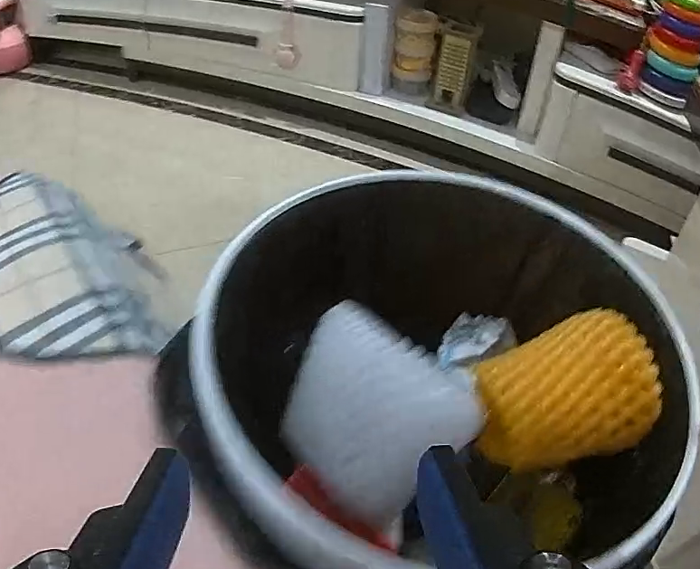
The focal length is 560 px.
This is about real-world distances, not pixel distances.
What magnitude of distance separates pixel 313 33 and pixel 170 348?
3.589 ft

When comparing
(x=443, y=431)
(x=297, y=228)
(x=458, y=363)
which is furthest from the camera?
(x=458, y=363)

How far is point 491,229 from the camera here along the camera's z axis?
0.914ft

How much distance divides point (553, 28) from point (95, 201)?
1003 mm

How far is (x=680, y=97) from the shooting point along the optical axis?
2.942 ft

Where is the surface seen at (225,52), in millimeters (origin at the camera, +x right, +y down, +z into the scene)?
(-291, -570, 1253)

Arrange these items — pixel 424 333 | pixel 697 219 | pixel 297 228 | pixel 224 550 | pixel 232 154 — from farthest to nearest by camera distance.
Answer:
pixel 232 154 → pixel 697 219 → pixel 424 333 → pixel 297 228 → pixel 224 550

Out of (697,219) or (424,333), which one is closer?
(424,333)

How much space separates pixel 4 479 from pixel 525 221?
0.846 ft

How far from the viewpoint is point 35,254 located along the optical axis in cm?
24.3

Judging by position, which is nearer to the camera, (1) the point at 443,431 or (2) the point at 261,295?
(1) the point at 443,431

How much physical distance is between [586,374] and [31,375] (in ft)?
0.720

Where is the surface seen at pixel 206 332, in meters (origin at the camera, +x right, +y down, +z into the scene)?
(-0.049, 0.016, 0.187)

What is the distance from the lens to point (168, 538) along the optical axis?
95 millimetres

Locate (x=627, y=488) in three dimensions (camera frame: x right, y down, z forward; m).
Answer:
(0.121, 0.085, 0.207)

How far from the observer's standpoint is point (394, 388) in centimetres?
17.8

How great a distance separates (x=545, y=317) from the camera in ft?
0.928

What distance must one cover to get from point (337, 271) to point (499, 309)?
92 millimetres

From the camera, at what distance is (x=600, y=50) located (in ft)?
3.260

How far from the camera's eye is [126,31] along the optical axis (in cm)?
131.8

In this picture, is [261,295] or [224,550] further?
[261,295]

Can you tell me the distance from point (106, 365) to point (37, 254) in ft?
0.276

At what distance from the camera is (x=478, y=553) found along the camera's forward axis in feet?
0.269
